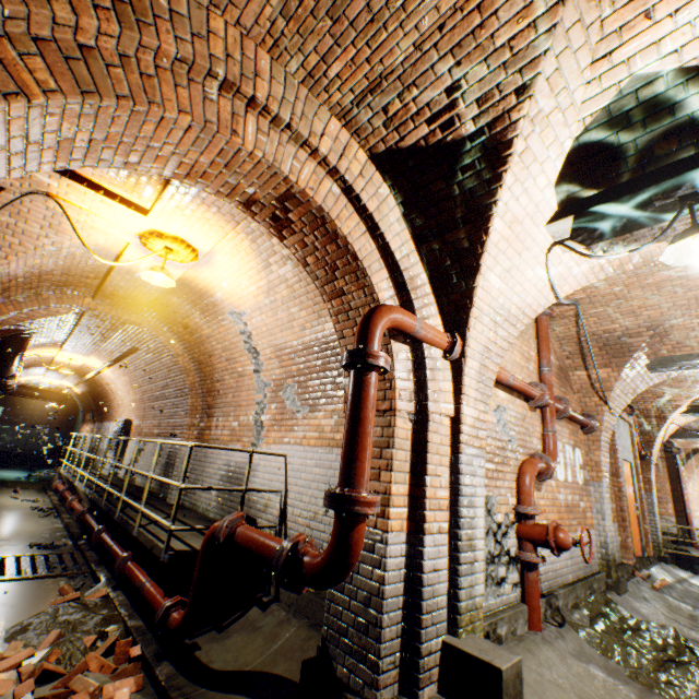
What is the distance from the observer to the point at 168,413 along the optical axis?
32.0ft

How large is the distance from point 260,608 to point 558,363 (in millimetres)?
6147

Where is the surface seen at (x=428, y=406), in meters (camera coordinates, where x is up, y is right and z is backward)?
(-0.53, 0.73, -3.21)

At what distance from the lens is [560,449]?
5.80 m

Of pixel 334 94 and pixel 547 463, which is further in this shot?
pixel 547 463

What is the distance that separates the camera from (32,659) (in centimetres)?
341

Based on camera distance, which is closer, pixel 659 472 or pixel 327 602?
pixel 327 602

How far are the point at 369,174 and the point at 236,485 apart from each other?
213 inches

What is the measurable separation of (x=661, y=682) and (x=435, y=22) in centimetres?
630

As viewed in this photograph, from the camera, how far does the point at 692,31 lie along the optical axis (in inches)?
82.2

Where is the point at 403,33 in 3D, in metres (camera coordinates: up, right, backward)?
(2.15, 0.37, -2.38)

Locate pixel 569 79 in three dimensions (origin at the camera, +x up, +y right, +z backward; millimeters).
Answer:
(1851, 1507, -2393)

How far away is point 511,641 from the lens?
3518mm

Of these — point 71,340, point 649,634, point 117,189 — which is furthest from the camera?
point 71,340

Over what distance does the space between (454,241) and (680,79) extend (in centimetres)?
172

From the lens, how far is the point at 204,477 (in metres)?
7.11

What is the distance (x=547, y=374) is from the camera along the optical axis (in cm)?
546

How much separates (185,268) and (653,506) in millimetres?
13071

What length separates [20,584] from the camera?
5125 mm

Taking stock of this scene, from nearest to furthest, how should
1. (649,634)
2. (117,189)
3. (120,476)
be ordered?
(117,189), (649,634), (120,476)

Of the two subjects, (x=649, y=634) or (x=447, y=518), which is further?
(x=649, y=634)

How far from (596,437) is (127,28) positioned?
829 cm

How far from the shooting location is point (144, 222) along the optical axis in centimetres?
434
